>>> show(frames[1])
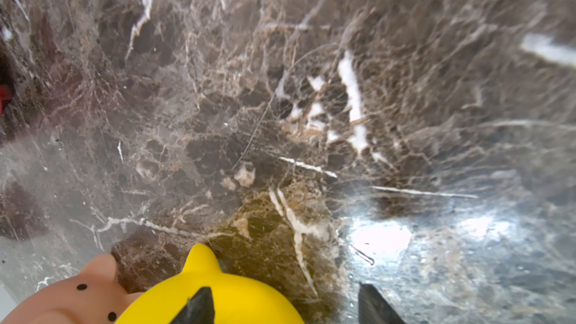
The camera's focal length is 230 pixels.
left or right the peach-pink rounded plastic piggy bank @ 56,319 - Left.
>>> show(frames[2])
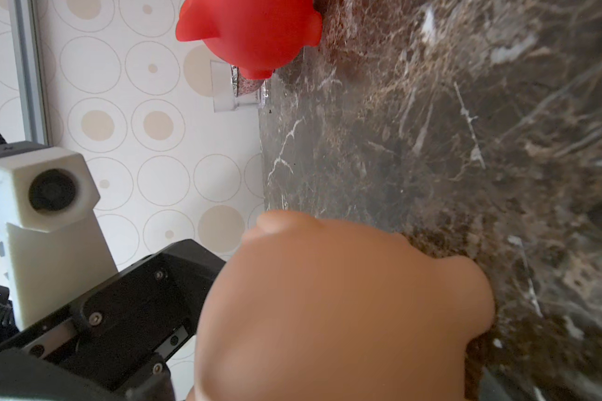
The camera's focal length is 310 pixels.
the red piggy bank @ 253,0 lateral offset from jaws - 55 millimeters to the left.
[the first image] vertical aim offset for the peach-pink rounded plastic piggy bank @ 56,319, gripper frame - 95 millimeters down.
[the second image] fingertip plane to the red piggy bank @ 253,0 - 201 millimeters.
